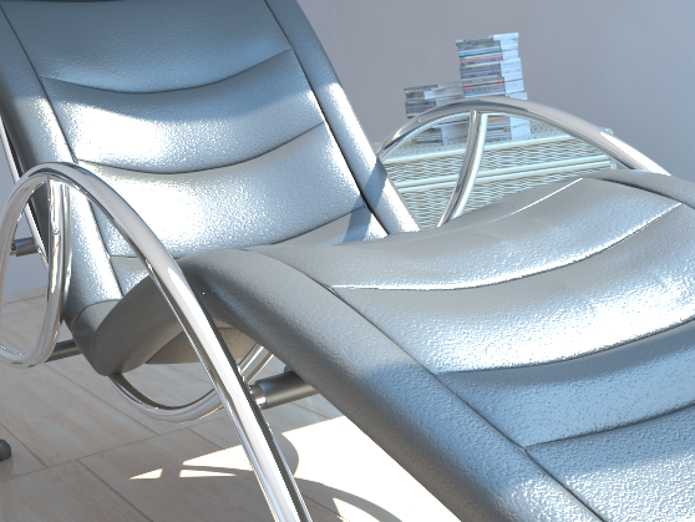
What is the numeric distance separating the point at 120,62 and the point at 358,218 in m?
0.57

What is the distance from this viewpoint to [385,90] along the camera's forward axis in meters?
4.95

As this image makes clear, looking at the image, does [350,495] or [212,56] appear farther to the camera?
[212,56]

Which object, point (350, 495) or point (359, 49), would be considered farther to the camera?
point (359, 49)

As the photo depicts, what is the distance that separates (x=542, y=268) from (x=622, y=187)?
0.25 meters

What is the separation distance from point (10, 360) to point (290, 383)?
3.50 feet

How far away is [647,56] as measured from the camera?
3.53 m

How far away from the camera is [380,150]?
2.26 meters

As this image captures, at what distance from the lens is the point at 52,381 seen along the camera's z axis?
315 centimetres

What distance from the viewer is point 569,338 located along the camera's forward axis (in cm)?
117

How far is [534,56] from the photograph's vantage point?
4.01m

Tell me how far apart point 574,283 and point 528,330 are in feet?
0.44

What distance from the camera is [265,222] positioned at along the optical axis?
208 centimetres

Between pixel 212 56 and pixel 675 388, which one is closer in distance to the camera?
pixel 675 388

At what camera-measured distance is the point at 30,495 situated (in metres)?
2.24

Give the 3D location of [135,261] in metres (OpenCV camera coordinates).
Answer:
(-0.37, 0.00, 1.92)

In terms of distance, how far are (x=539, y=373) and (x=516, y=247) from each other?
0.30 meters

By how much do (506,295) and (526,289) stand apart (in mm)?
33

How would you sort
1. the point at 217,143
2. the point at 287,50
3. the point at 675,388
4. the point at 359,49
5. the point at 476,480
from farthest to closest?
the point at 359,49, the point at 287,50, the point at 217,143, the point at 675,388, the point at 476,480

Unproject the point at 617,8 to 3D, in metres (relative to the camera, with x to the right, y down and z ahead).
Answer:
(0.89, -0.84, 3.60)

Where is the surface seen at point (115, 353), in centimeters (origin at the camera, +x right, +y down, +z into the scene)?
(-34, 13, 164)

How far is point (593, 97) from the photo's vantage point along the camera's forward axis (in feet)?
12.4

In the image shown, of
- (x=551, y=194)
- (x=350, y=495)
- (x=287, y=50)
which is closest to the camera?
(x=551, y=194)
